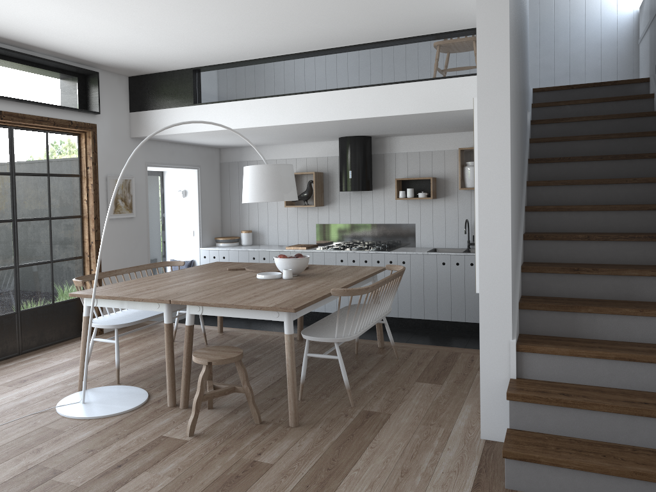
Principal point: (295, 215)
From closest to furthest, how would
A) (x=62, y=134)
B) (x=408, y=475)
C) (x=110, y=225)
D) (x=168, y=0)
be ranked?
(x=408, y=475) → (x=168, y=0) → (x=62, y=134) → (x=110, y=225)

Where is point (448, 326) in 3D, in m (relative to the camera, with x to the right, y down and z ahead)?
(1.73, 1.25, 6.40)

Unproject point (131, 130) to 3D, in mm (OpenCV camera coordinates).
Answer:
(-1890, -980, 6500)

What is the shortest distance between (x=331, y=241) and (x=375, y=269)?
7.99 feet

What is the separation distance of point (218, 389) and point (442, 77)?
128 inches

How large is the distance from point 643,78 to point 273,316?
418cm

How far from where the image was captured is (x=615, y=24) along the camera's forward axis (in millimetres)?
6083

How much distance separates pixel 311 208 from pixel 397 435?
4539mm

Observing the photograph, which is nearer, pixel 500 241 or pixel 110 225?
pixel 500 241

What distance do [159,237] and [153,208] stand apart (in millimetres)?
433

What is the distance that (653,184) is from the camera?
4.06 m

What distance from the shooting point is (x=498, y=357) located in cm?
322

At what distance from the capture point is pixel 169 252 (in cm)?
799

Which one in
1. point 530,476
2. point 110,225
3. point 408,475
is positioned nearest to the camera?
point 530,476

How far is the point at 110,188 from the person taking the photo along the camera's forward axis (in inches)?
244

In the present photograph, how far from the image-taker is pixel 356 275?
4.77m

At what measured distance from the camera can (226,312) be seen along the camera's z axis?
3741 mm

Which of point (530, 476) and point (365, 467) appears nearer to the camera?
point (530, 476)

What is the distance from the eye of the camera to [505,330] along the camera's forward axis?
320 centimetres

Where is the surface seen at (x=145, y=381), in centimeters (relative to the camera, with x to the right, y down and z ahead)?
(-118, 131, 447)

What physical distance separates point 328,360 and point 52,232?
3036mm

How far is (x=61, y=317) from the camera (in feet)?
19.0
